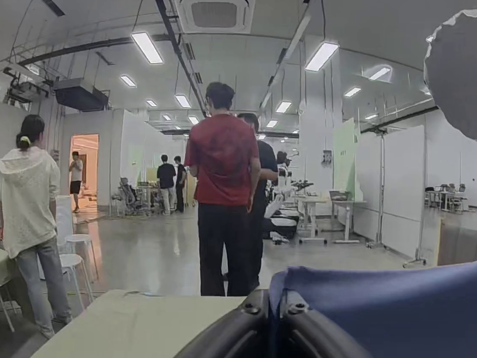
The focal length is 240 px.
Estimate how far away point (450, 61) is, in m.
1.129
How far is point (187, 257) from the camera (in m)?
3.182
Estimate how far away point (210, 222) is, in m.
1.527
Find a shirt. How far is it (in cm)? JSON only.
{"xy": [221, 147], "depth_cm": 146.9}
